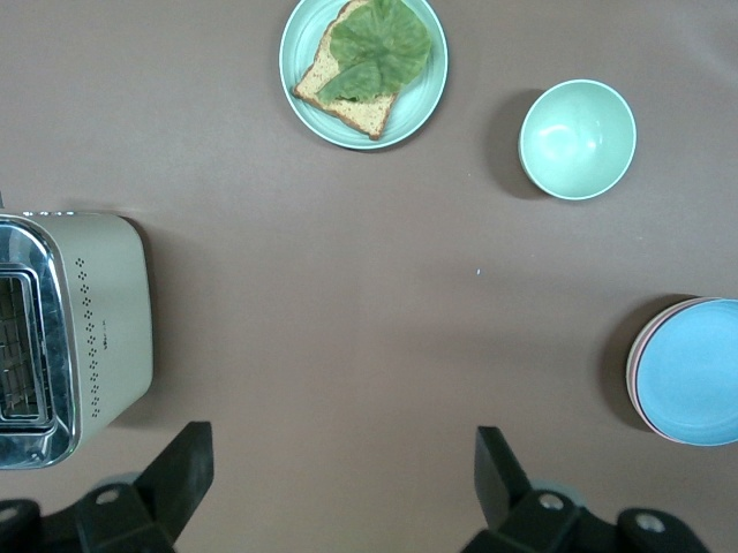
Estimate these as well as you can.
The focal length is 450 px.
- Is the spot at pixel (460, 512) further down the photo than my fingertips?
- yes
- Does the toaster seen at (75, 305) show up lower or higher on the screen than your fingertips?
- higher
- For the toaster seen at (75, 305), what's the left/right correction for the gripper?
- 278 millimetres left
